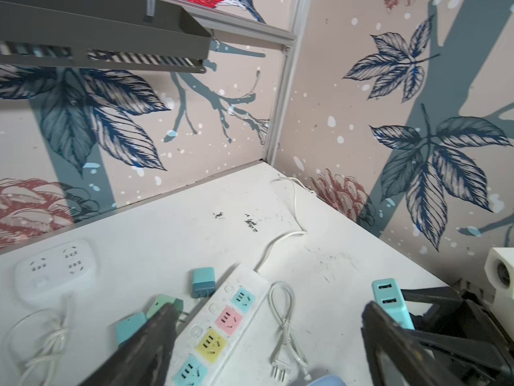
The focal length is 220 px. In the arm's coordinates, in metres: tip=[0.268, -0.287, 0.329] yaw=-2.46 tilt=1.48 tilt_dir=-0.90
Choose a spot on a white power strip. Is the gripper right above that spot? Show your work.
White power strip: pixel (227, 320)
Where the gripper would land: below the picture
Error right in the picture ≈ -0.012 m
Error up in the picture ≈ 0.145 m
Picture right, in the arm's axes = (cos(yaw), sin(yaw)) = (cos(-2.46), sin(-2.46)) = (-0.777, -0.630)
Picture up, in the arm's axes = (-sin(yaw), cos(yaw)) = (0.630, -0.777)
Move = error right × picture right + error up × picture up = -0.012 × (-0.777, -0.630) + 0.145 × (0.630, -0.777) = (0.101, -0.105) m
Target = tip + move = (0.268, -0.287) + (0.101, -0.105) = (0.369, -0.392) m
Length of the move = √(0.101² + (-0.105)²) = 0.146 m
Lined up (within 0.02 m)? 0.146 ≥ 0.02, so no
